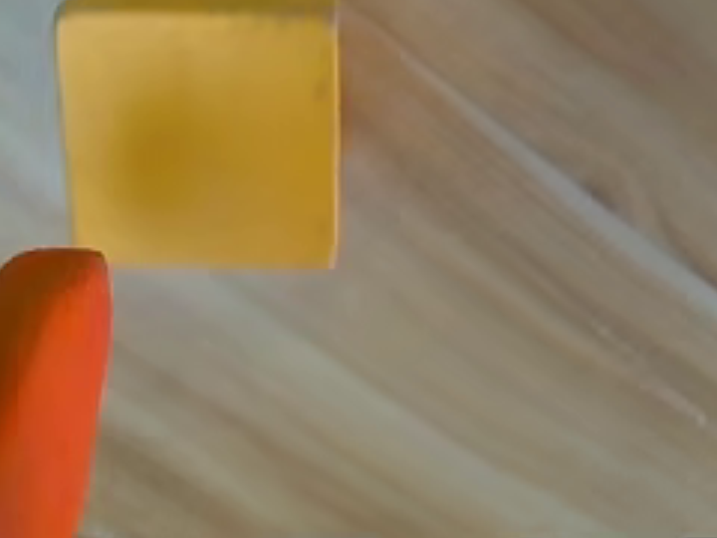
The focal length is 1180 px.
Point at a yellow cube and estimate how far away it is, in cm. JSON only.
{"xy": [198, 109], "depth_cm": 16.5}
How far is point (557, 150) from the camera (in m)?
0.212
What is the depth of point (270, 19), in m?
0.162
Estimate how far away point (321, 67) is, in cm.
16.4
